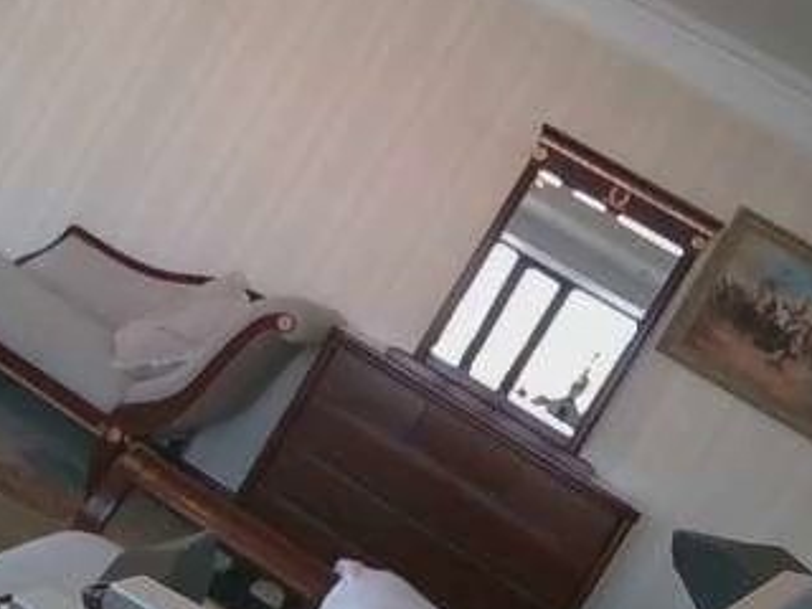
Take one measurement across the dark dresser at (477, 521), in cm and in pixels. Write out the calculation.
True size ≈ 112.9 cm
Edge pixels: (288, 412), (591, 587)
Size in pixels = sqrt((591 - 288)^2 + (587 - 412)^2) = 350 px
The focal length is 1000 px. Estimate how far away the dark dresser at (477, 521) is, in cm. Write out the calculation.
Depth = focal length * true size / size in pixels = 1000 * 112.9 / 350 = 322.6 cm
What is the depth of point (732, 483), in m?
3.600
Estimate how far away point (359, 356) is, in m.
3.299
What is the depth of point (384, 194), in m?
3.801
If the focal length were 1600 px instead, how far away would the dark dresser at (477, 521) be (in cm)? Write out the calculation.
Depth = focal length * true size / size in pixels = 1600 * 112.9 / 350 = 516.1 cm
